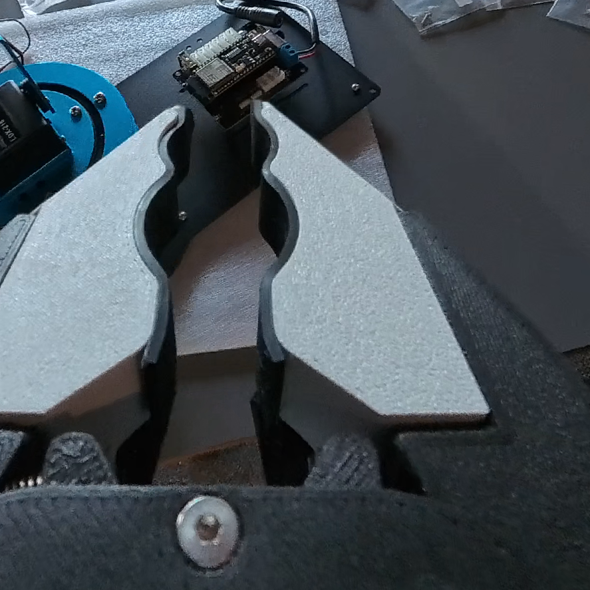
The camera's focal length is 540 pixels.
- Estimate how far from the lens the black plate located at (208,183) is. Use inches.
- That's 12.7 inches.
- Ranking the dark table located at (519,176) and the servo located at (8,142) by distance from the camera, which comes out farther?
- My answer is the dark table.
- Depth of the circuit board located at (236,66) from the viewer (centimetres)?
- 30.9 centimetres or so.
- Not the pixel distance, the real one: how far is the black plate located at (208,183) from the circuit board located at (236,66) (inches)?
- It's about 3.0 inches.
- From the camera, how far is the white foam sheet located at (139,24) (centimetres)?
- Approximately 36.6 centimetres.
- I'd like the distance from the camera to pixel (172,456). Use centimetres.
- Roughly 29.6 centimetres.
